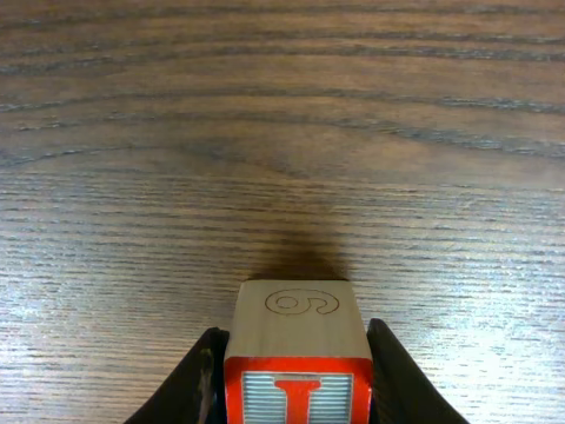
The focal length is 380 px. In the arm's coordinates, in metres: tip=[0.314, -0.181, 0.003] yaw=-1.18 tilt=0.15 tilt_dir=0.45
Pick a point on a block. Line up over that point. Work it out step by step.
Block: at (298, 364)
Spot straight below the gripper: (282, 347)
Error right in the picture ≈ 0.003 m
Error up in the picture ≈ 0.013 m, after correcting for the viewing angle (in raw pixels, the point is below the landing spot)
Picture right, in the arm's axes = (cos(yaw), sin(yaw)) = (cos(-1.18), sin(-1.18)) = (0.381, -0.925)
Picture up, in the arm's axes = (-sin(yaw), cos(yaw)) = (0.925, 0.381)
Move = error right × picture right + error up × picture up = 0.003 × (0.381, -0.925) + 0.013 × (0.925, 0.381) = (0.013, 0.002) m
New position = tip + move = (0.314, -0.181) + (0.013, 0.002) = (0.327, -0.179) m
Distance to move = √(0.013² + 0.002²) = 0.013 m
Already lined up (within 0.02 m)? 0.013 < 0.02, so yes
